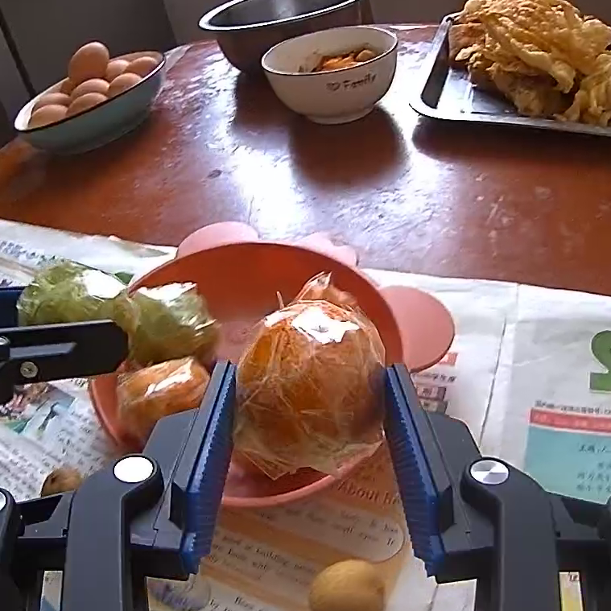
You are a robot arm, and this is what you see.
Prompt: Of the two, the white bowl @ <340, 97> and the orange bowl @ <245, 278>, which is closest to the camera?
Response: The orange bowl.

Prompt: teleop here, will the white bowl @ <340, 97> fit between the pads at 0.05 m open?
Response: No.

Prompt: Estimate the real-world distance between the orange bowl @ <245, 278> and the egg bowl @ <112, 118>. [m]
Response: 0.287 m.

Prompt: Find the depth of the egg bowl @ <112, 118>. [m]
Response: 0.449 m.

